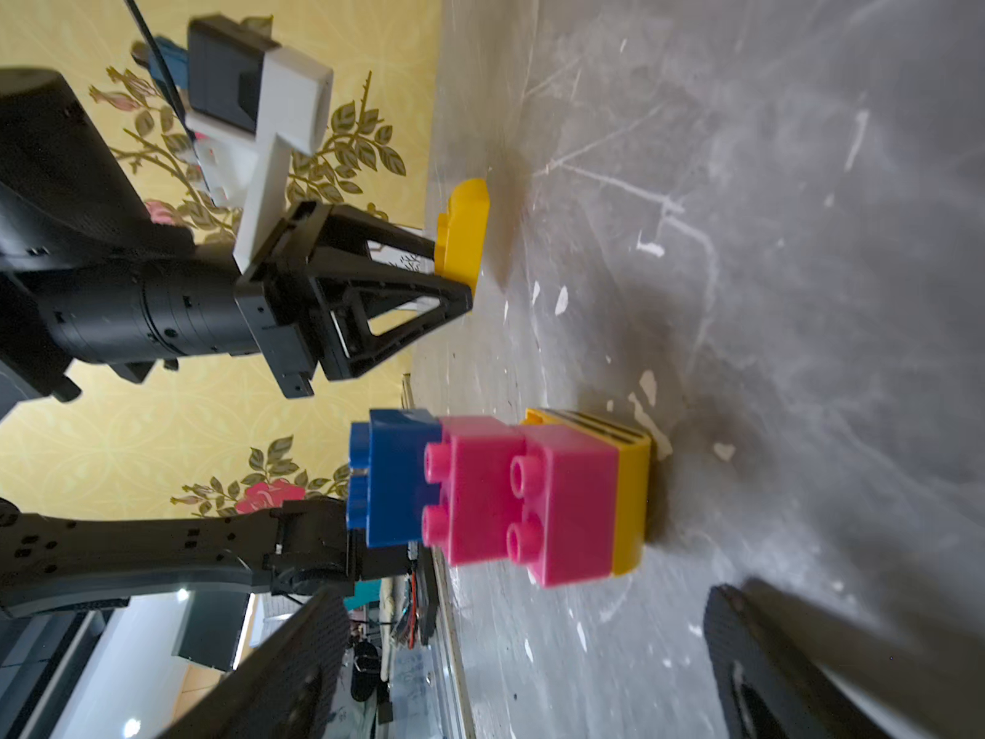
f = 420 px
**If objects are stored in an array ordered by image column, with index 0 at the left, which gets index 0: the striped yellow brick at pixel column 629, row 498 or the separate yellow lego brick at pixel column 460, row 237?**
The separate yellow lego brick

**Scanning the photo from the right edge inward, does the striped yellow brick at pixel column 629, row 498 show up earlier than the separate yellow lego brick at pixel column 460, row 237?**
Yes

